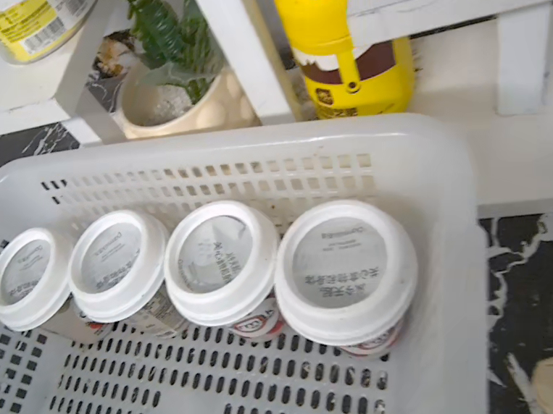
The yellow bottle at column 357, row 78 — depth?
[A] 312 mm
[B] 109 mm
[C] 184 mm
A
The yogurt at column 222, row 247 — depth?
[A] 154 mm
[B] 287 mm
B
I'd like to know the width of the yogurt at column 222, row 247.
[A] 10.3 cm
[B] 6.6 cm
B
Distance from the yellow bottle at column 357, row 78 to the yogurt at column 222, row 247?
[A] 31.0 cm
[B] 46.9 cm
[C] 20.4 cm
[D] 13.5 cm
D
